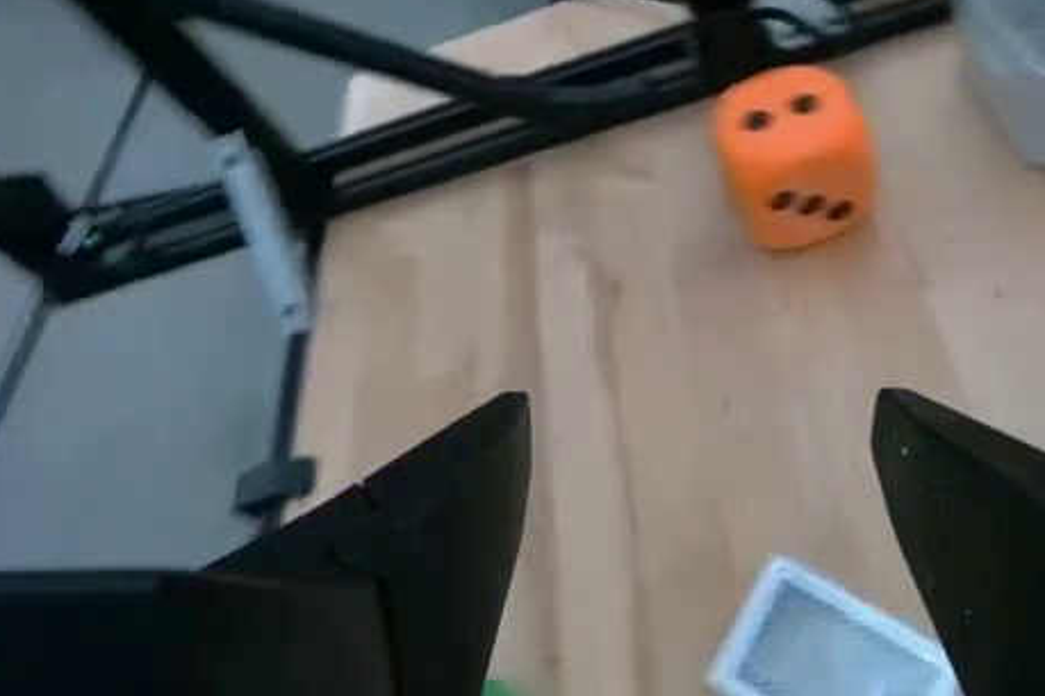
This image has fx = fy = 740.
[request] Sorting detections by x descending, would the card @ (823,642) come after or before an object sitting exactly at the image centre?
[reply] before
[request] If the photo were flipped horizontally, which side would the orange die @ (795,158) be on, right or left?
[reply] left
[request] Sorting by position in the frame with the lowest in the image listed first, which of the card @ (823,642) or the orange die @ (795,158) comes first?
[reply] the card
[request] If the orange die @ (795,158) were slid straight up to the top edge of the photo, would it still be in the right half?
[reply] yes
